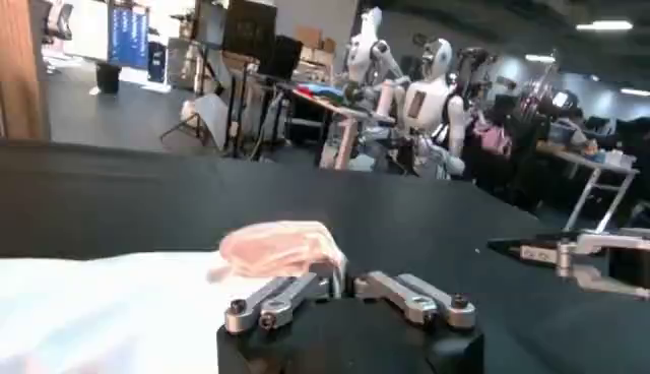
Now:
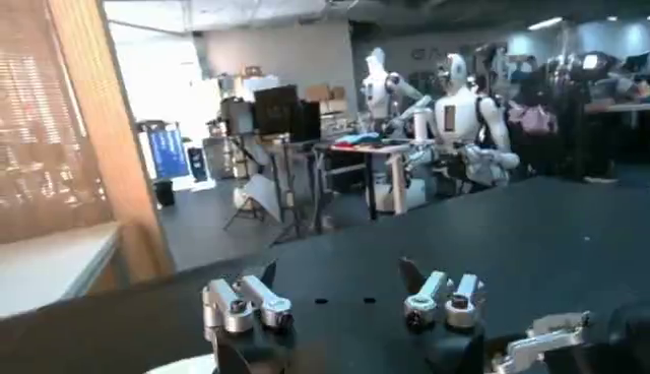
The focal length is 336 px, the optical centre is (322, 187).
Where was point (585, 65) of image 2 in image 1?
[554, 100]
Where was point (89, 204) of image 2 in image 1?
out of view
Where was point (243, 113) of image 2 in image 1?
[215, 20]
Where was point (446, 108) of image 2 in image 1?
[417, 93]
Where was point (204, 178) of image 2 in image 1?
[160, 80]
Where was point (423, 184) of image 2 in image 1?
[373, 162]
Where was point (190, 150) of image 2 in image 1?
[152, 44]
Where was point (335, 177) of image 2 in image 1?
[293, 126]
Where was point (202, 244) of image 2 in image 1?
[129, 144]
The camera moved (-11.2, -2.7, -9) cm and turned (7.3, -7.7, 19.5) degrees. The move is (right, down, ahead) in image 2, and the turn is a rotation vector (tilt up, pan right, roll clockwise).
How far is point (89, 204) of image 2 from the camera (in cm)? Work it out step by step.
In image 1: out of view, so can't triangulate
Depth by eye ≈ 118.0 cm
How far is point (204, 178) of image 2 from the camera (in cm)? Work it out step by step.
In image 1: (160, 80)
Lens distortion: small
Corrected for the turn = (160, 80) rotated by (-7.3, 7.7, -19.5) degrees = (198, 177)
Disparity in x = 198 − 204 = -6 px, too small to triangulate
Depth by eye ≈ 661.2 cm
